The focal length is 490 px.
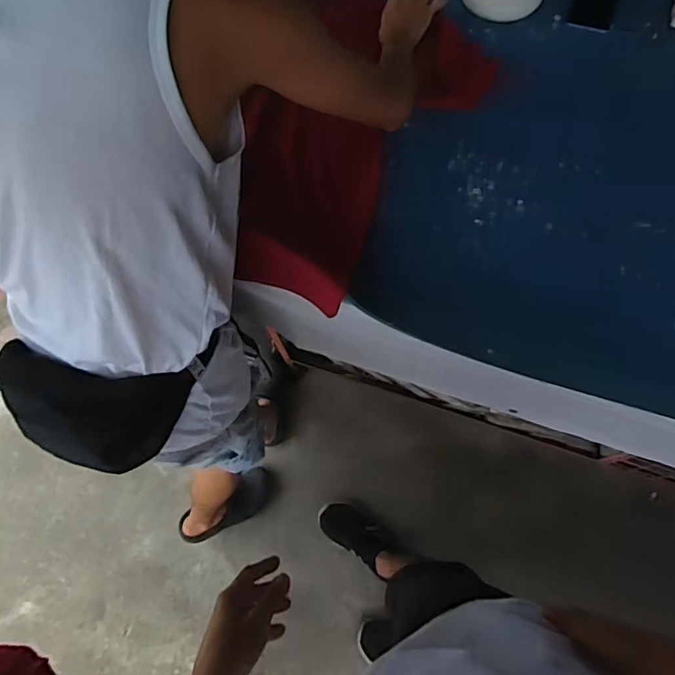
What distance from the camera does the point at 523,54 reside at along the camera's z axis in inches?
31.46

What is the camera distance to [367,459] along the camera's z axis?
1.568 metres

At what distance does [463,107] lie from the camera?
0.753m

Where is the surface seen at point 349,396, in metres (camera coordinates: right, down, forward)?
(0.041, 0.169, 1.583)

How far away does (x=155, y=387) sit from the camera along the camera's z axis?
0.630m

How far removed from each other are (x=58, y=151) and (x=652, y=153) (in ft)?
2.627

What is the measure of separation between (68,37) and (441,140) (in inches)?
21.13

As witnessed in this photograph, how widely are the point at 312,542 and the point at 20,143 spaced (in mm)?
1287

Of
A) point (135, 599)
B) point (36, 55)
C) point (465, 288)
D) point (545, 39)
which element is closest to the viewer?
point (36, 55)

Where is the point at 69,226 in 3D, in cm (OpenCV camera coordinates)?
(-25.6, -11.0, 46.2)

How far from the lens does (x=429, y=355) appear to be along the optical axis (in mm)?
1413

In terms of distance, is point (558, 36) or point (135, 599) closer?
point (558, 36)

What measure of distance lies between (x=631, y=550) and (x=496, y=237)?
1.541m

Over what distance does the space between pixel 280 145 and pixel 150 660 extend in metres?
1.350

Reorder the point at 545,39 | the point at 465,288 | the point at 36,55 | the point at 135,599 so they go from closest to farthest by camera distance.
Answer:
the point at 36,55 < the point at 465,288 < the point at 545,39 < the point at 135,599

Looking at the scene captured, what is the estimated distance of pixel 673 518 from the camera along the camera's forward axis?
1657mm

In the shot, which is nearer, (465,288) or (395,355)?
(465,288)

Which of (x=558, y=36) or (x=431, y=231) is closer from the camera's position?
(x=431, y=231)

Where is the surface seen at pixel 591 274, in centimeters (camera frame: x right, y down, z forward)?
(35.2, -9.1, 66.1)

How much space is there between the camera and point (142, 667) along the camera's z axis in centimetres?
138.9

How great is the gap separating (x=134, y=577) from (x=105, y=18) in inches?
56.37

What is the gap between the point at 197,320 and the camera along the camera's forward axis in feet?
1.918

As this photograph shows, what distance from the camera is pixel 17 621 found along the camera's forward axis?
1.410m
